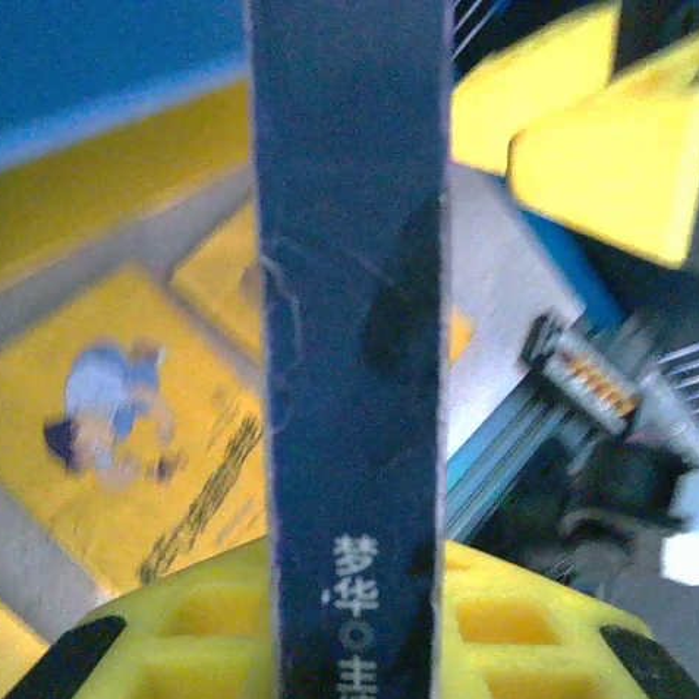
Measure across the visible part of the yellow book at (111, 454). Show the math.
Physical span ≈ 14.1 cm
Endpoints: (37, 518), (221, 360)
Apparent span = √((221 − 37)² + (518 − 360)²) = 243 px
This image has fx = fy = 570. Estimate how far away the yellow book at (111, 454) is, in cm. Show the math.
Distance = focal length × physical span / apparent span = 570 × 14.1 / 243 = 33.1 cm
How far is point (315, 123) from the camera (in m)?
0.041
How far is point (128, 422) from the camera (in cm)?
34.8
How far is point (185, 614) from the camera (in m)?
0.067
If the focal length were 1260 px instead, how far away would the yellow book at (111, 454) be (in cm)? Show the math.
Distance = focal length × physical span / apparent span = 1260 × 14.1 / 243 = 73.1 cm
